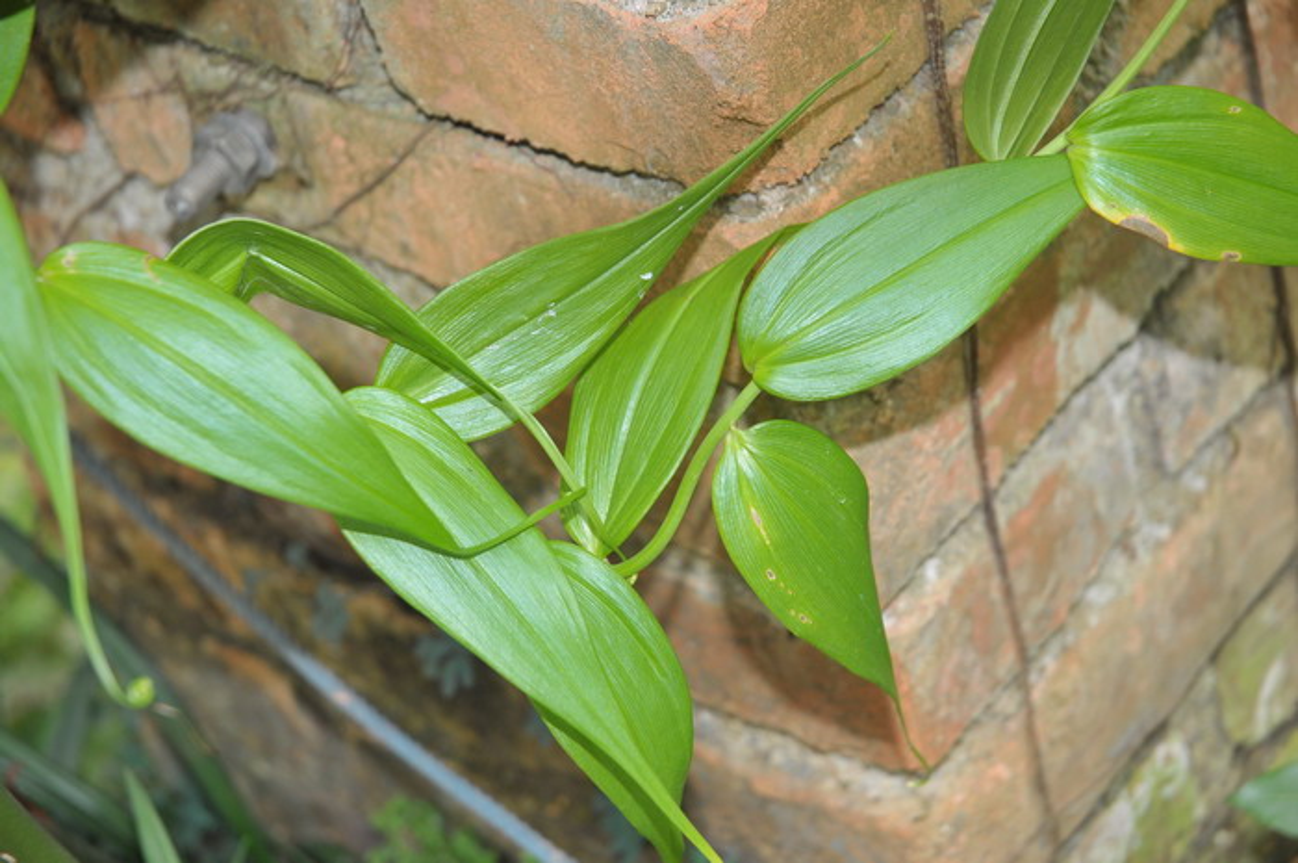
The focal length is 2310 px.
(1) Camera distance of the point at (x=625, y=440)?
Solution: 64.7 cm
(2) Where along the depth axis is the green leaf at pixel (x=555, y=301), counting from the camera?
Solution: 64.0 cm
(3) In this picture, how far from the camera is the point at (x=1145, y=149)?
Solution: 62.7 cm
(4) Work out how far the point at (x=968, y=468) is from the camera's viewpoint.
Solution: 77.8 cm
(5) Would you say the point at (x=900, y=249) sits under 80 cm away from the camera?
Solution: yes
